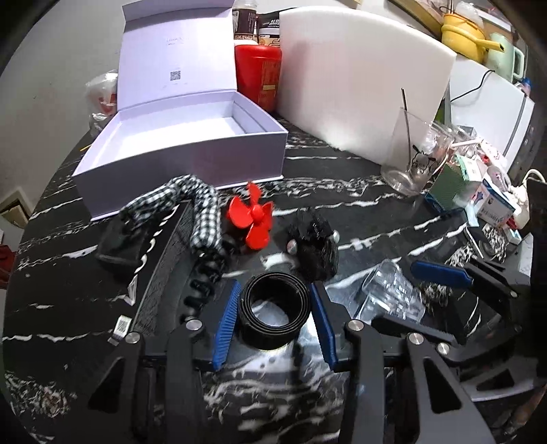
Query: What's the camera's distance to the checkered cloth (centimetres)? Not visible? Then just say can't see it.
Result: ~14.3 cm
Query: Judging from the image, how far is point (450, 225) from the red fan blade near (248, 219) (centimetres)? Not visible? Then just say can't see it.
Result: ~29.6 cm
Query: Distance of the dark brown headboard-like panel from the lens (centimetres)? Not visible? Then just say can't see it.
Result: can't see it
